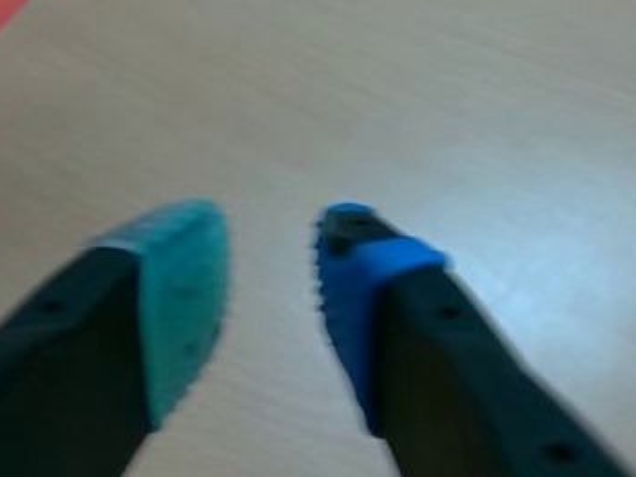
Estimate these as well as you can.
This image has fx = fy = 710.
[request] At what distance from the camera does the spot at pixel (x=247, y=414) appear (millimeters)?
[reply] 314
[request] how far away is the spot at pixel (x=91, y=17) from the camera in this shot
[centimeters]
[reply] 38.3
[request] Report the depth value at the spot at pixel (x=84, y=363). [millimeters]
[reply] 89
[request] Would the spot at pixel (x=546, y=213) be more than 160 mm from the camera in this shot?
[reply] Yes.
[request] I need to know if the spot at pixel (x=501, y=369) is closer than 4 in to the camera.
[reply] Yes.
